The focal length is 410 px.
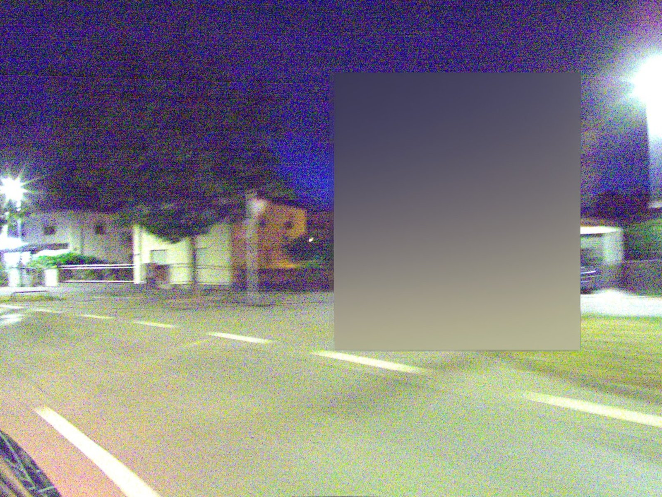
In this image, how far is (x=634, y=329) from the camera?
5895 mm

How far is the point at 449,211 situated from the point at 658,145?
8146 mm

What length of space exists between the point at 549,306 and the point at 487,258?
4.25 meters

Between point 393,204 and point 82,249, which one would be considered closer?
point 393,204

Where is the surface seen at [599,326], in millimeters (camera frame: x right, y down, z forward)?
(4214, 1179, 6376)

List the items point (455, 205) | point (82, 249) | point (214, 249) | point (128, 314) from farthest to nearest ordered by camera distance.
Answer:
point (82, 249)
point (214, 249)
point (455, 205)
point (128, 314)

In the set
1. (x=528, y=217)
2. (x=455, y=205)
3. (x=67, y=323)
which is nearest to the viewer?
(x=67, y=323)

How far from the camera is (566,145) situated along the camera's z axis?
25.2 ft

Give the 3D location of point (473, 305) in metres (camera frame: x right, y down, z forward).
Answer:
(3.80, 1.46, 10.86)

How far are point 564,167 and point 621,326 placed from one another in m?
3.12

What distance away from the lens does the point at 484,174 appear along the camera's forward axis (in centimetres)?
1794

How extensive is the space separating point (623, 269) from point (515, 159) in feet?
19.3

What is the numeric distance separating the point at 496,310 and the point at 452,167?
10093 millimetres

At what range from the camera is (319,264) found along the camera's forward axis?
1927 cm

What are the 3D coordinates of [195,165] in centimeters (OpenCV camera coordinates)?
(-466, -280, 1437)

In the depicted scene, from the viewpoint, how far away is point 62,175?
3734 cm

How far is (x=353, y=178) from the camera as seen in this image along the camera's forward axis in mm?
20862

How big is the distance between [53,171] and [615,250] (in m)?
43.4

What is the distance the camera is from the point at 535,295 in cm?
1290

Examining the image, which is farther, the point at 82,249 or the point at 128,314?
the point at 82,249

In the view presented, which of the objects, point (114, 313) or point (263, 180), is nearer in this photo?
point (114, 313)

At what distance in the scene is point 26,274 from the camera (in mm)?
26420

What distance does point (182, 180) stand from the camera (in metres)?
15.0
